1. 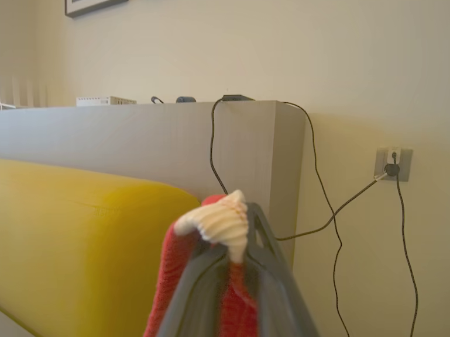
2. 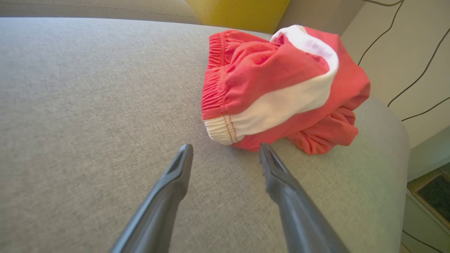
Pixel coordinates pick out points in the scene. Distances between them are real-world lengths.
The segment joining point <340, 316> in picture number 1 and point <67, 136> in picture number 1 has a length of one hundred sixteen centimetres.
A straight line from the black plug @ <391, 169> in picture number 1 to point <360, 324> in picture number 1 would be forty-seven centimetres long.
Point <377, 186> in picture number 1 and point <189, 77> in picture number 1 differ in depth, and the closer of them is point <377, 186> in picture number 1.
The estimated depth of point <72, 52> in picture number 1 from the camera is one hundred fifty centimetres.
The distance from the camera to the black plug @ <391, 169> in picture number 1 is seventy-six centimetres.
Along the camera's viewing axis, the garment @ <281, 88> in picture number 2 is ten centimetres out.
